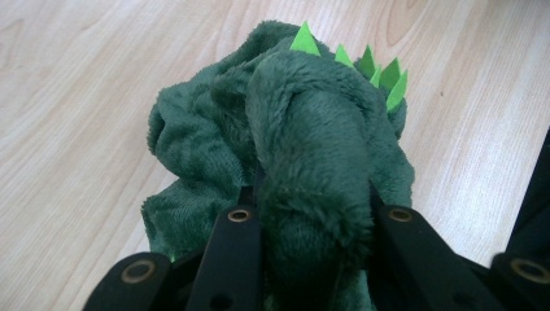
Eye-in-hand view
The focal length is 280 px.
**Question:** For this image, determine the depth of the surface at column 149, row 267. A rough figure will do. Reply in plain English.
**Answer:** Estimated at 0.06 meters.

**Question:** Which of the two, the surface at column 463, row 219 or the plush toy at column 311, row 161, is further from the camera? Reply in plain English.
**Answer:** The surface at column 463, row 219.

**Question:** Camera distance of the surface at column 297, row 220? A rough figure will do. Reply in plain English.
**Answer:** 0.07 meters, roughly.

